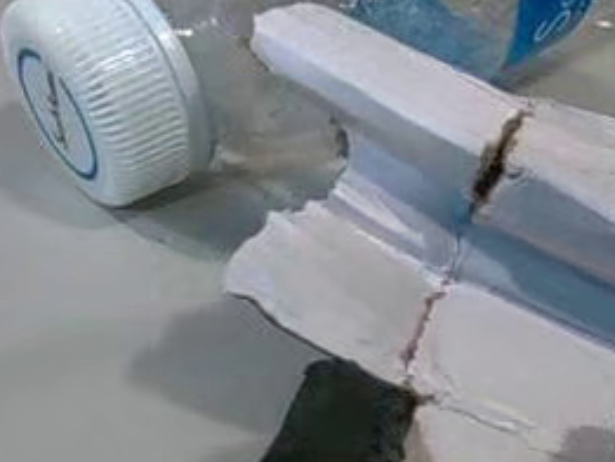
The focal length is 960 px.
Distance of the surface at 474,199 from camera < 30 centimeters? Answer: yes
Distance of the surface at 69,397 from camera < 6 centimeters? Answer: no
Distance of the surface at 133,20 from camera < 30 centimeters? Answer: yes
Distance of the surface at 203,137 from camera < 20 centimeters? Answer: yes
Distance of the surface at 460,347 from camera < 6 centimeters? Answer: no
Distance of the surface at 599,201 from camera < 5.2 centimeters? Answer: no
